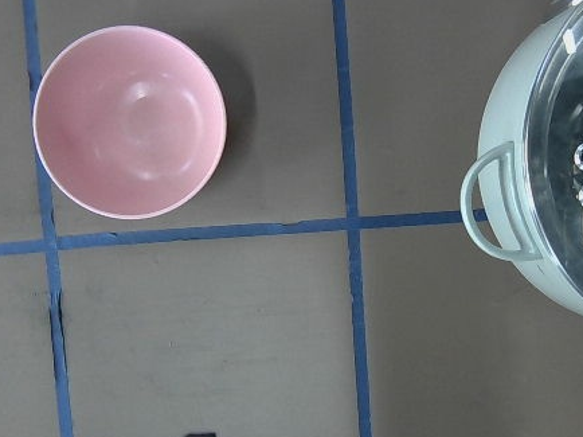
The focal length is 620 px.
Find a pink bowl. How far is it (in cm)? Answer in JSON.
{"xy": [129, 116], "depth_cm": 48.1}
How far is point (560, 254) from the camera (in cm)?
36.1
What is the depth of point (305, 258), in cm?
49.6
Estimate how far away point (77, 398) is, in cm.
50.0
